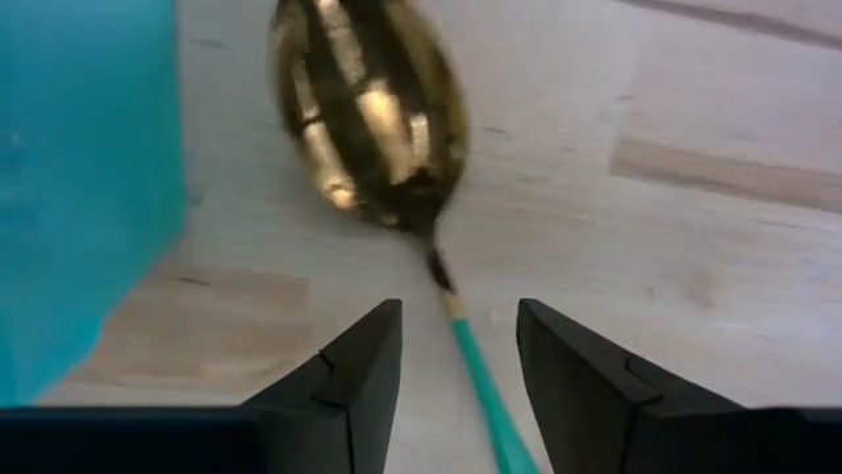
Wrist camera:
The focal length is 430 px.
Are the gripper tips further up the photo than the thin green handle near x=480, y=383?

Yes.

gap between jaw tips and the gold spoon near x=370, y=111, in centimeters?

5.5 centimeters.

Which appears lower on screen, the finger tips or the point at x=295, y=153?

The finger tips.

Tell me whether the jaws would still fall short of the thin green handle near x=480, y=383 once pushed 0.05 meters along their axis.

No.

